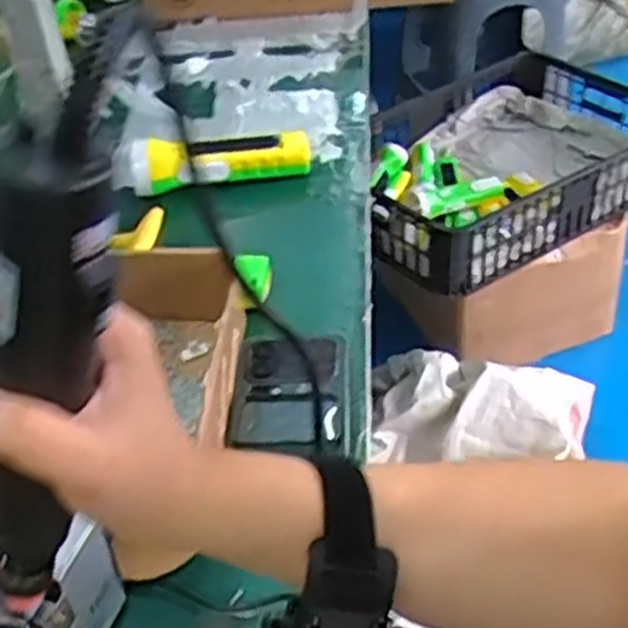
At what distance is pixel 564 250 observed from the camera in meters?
1.476

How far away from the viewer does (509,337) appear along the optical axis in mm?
1586

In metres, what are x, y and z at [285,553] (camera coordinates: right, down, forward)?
(-0.011, 0.096, 0.349)

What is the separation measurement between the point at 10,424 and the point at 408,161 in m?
1.342

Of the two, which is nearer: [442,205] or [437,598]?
[437,598]

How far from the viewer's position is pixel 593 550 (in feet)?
1.178

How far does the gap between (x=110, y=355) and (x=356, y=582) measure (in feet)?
0.441

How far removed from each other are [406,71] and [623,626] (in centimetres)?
187.9

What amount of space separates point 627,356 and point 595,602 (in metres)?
1.341

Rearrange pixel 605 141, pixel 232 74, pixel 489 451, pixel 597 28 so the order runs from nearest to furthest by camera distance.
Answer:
pixel 232 74 < pixel 489 451 < pixel 605 141 < pixel 597 28

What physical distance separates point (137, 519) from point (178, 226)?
0.511 m

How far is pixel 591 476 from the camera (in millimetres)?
375

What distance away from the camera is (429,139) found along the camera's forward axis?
5.391 feet

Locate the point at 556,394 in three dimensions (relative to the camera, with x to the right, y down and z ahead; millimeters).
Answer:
(367, 121, 1332)

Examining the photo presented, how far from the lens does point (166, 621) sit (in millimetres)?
500

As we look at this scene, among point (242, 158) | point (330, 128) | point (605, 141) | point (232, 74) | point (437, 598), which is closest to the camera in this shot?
point (437, 598)

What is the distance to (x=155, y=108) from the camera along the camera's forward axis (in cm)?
92.5

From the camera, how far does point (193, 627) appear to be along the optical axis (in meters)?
0.496

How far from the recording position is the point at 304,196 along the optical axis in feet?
2.644

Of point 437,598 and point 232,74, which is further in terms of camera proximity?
point 232,74

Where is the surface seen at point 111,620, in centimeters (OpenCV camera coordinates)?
(-11.1, 16.8, 47.7)

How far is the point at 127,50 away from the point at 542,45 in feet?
4.453

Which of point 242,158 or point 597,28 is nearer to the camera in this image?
point 242,158
